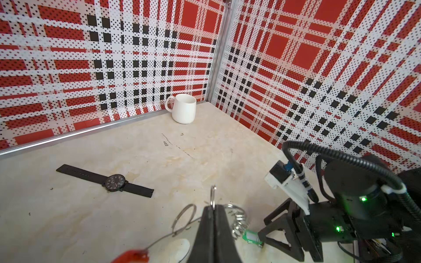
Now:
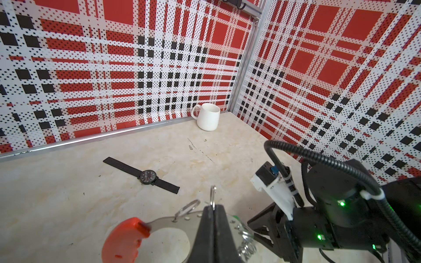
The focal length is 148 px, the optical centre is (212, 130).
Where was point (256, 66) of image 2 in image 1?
[231, 52]
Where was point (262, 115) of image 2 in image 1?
[241, 103]
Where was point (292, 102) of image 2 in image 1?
[268, 88]
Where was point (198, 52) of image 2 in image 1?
[166, 36]
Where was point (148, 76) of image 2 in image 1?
[108, 65]
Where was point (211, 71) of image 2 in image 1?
[184, 58]
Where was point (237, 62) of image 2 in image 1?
[212, 48]
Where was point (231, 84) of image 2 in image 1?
[207, 72]
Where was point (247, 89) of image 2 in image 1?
[224, 76]
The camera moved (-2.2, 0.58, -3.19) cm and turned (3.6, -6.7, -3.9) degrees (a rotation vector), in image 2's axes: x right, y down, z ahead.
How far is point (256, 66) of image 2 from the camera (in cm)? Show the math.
Match in image 1: (231, 52)
Lens distortion: small, but non-square pixels can throw off triangulation
Depth ≈ 75.9 cm
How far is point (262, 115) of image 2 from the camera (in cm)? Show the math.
Match in image 1: (241, 103)
Lens distortion: small
Without the rotation = (241, 103) rotated by (-3.6, 6.7, 3.9) degrees = (261, 114)
Disparity in x = 261 − 262 = -1 px, too small to triangulate
Depth ≈ 79.1 cm
